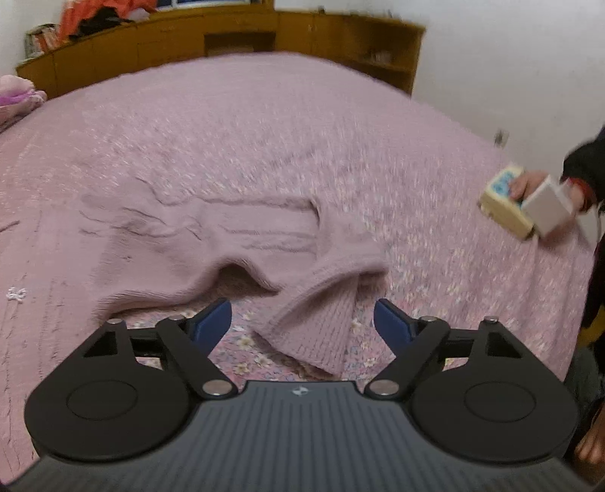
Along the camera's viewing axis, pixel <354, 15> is 1.635 metres out.
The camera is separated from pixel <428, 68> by 1.608 metres.
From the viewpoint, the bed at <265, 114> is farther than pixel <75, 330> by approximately 0.336 metres.
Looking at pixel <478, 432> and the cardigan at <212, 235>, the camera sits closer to pixel <478, 432>.
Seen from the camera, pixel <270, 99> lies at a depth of 0.551 metres.
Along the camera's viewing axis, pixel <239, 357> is 0.165 metres out.
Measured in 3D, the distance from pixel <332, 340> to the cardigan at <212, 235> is 0.145 metres.
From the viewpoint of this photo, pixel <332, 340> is 0.168 metres away.
